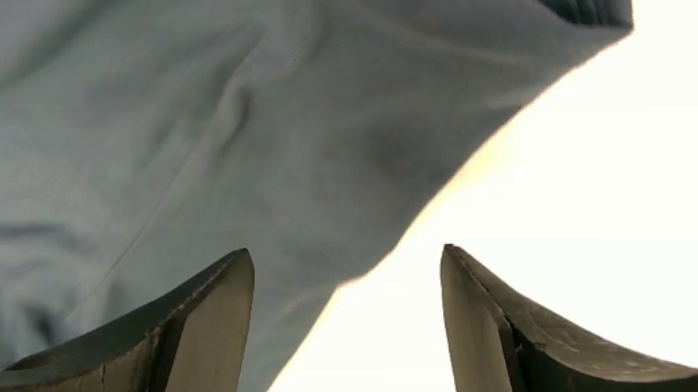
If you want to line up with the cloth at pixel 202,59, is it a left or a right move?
From what I can see, left.

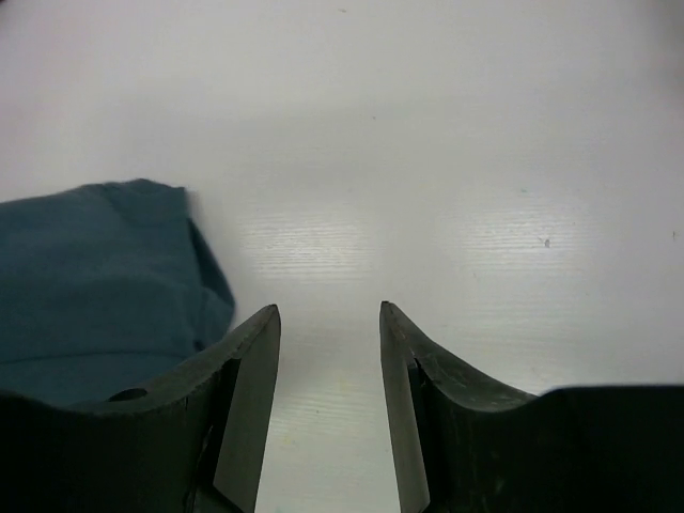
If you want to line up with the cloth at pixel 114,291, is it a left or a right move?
From what I can see, left.

